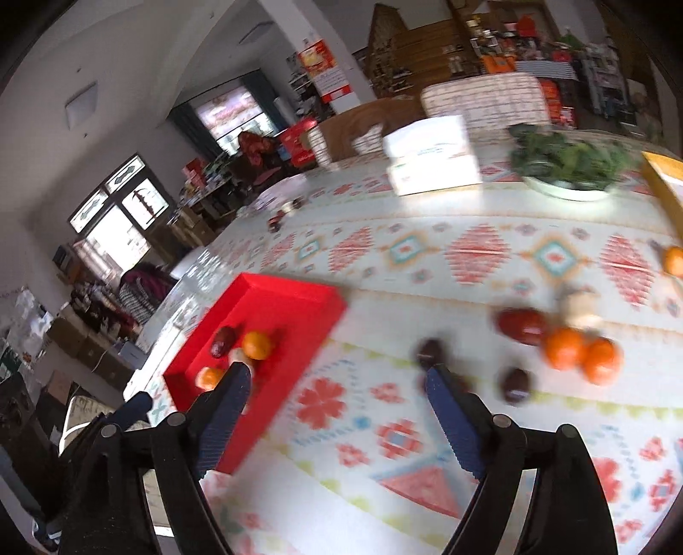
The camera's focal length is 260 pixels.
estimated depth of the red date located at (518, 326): 0.159 metres
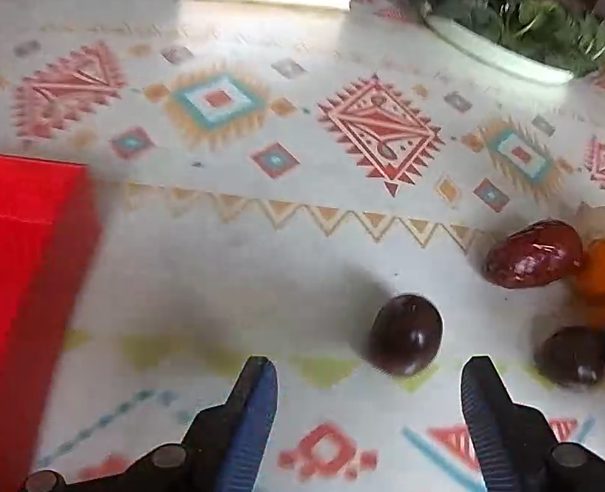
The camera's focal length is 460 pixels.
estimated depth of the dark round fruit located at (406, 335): 0.140 metres
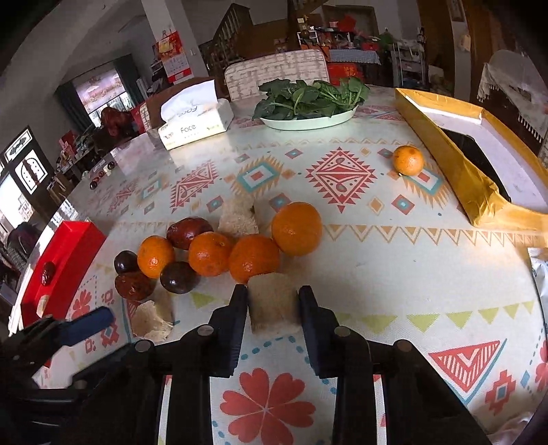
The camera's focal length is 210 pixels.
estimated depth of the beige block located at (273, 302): 0.104 metres
